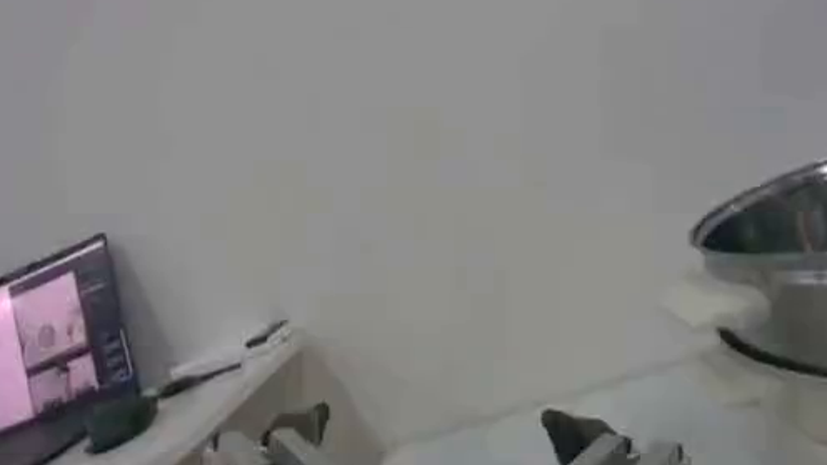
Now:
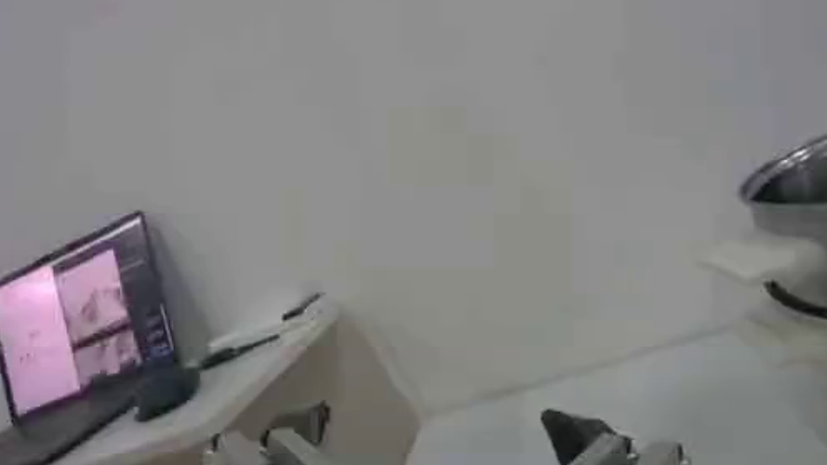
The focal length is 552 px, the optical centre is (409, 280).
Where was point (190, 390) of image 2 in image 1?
[148, 420]
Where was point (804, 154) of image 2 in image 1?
[749, 201]
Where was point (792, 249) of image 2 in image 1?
[737, 296]
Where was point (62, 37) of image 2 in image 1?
[28, 57]
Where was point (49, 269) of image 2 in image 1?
[5, 290]
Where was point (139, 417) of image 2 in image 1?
[93, 448]
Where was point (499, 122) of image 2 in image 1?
[466, 156]
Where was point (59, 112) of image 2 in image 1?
[22, 132]
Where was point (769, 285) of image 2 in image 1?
[717, 331]
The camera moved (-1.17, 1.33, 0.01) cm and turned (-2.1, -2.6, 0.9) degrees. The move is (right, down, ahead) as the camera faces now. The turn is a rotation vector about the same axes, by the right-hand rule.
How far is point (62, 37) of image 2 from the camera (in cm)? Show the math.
Match in image 1: (28, 57)
Lens distortion: small
Corrected for the turn = (28, 57) rotated by (2.1, 2.6, -0.9) degrees = (55, 46)
Disparity in y = 46 - 37 = 9 px, too small to triangulate
Estimated depth ~ 83.4 cm
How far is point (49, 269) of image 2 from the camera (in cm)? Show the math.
Match in image 1: (5, 290)
Lens distortion: small
Corrected for the turn = (5, 290) rotated by (2.1, 2.6, -0.9) degrees = (42, 276)
Disparity in x = 42 - 49 = -7 px, too small to triangulate
Estimated depth ~ 91.0 cm
